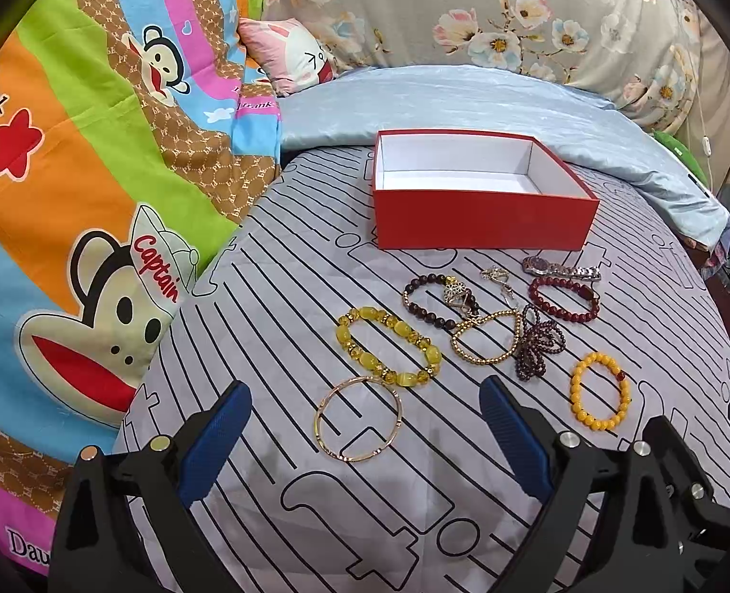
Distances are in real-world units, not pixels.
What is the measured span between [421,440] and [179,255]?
29.9 cm

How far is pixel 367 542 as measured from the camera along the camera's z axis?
126 mm

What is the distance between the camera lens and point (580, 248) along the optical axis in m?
0.256

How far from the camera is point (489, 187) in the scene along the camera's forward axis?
0.351 m

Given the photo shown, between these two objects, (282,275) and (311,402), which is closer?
(311,402)

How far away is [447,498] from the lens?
140 mm

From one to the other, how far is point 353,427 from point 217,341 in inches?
5.46

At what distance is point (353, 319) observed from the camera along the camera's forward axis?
236mm

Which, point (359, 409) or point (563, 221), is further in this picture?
point (563, 221)

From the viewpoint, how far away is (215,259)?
0.306 m

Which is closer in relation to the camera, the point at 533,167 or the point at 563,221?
the point at 563,221

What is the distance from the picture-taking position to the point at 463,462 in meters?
0.154

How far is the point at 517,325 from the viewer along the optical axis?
21.3cm

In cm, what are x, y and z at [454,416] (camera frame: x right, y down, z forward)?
(5.9, 7.9, 17.6)

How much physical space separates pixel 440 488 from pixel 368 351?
112 mm

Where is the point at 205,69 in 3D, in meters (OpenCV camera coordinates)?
(-0.363, -0.520, 0.446)

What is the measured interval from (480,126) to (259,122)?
421 mm

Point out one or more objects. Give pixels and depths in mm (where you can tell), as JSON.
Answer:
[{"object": "red bead bracelet", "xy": [564, 301]}, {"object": "tangled garnet strand", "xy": [538, 344]}, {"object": "watch", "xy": [559, 269], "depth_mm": 240}, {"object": "light blue quilt", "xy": [459, 100], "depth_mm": 571}, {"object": "pink pillow", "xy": [292, 52], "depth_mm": 701}, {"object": "orange bead bracelet", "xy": [600, 391]}]
